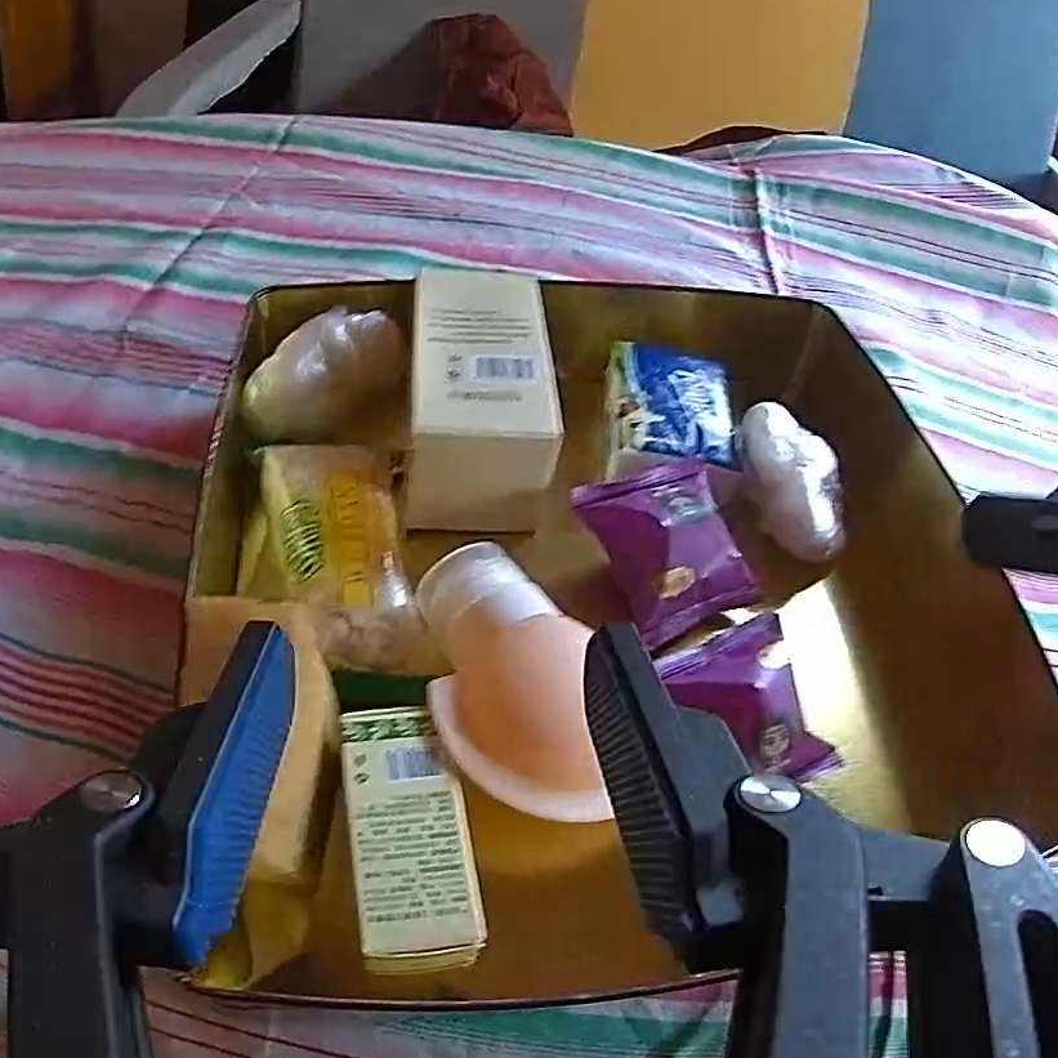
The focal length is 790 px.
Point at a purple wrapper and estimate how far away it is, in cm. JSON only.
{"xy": [659, 527], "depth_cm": 25.6}
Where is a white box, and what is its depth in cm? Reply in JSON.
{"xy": [487, 410], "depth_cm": 26.9}
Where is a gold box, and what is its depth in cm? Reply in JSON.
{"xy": [916, 655], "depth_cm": 26.8}
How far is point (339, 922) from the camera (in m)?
0.194
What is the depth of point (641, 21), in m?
0.908
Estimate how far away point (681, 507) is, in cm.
26.2
